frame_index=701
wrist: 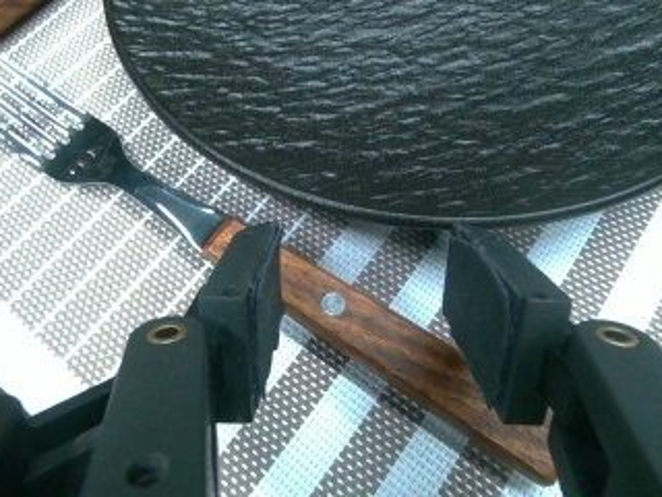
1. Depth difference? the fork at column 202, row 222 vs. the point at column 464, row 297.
41 millimeters.
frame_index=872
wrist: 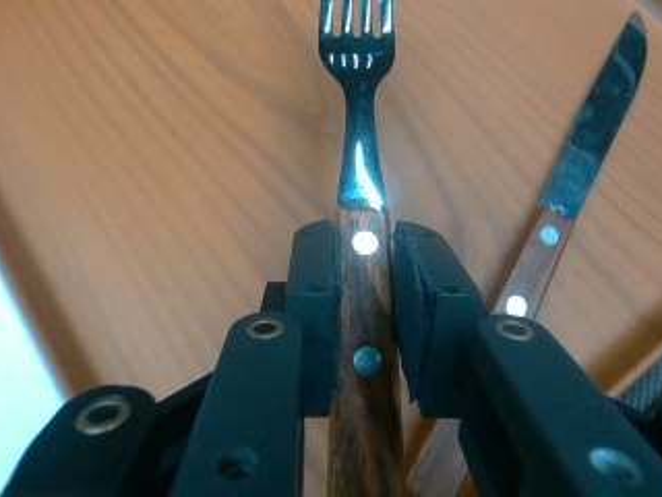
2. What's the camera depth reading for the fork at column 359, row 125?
121 millimeters.
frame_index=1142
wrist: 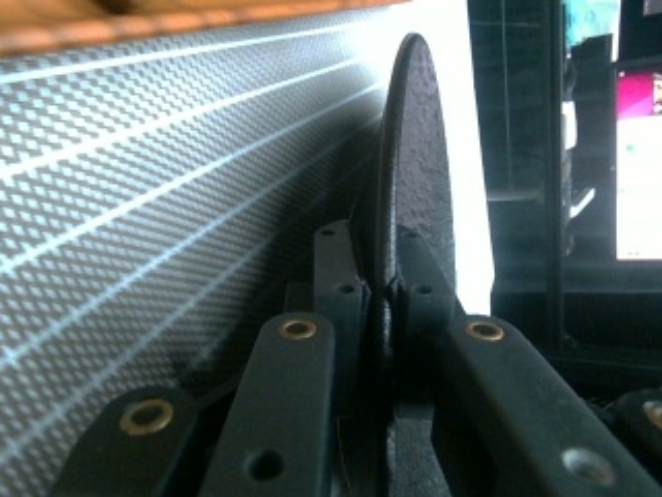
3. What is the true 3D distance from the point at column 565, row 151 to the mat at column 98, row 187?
1339 millimeters.
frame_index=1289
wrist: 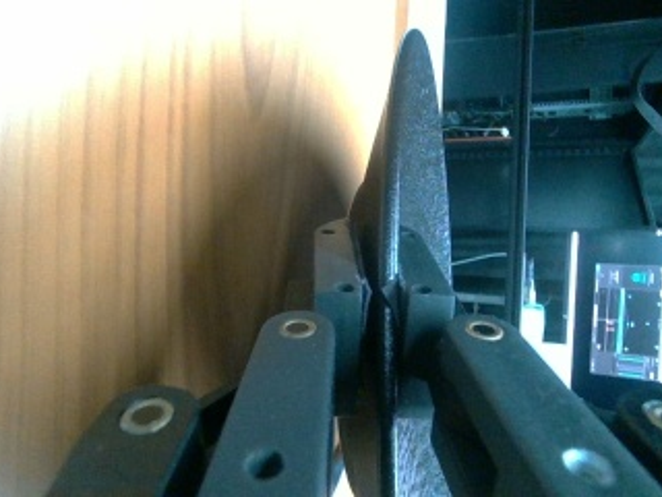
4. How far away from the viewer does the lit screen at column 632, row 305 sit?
1472 millimeters.
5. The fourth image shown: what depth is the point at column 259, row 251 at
170 millimeters.
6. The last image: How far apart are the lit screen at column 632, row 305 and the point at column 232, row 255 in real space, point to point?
1678 millimeters.
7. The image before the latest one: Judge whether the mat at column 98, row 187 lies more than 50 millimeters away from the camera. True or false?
True.
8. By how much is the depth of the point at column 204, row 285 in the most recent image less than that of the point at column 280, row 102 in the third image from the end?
29 millimeters.
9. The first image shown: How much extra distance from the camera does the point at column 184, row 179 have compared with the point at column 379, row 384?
25 millimeters.
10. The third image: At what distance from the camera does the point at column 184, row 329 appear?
100 millimeters.
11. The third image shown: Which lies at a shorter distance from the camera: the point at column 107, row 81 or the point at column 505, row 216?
The point at column 107, row 81.
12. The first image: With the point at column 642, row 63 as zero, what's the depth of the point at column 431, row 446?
-23 millimeters.
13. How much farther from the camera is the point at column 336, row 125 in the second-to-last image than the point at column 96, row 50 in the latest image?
59 millimeters.
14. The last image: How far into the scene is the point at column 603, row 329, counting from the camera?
1503 millimeters.
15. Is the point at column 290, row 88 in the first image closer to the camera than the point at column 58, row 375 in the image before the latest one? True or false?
False.
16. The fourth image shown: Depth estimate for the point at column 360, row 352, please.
88 millimeters.
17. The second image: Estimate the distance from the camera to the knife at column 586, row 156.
158 millimeters.
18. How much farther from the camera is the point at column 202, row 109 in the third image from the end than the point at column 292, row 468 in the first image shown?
63 millimeters.
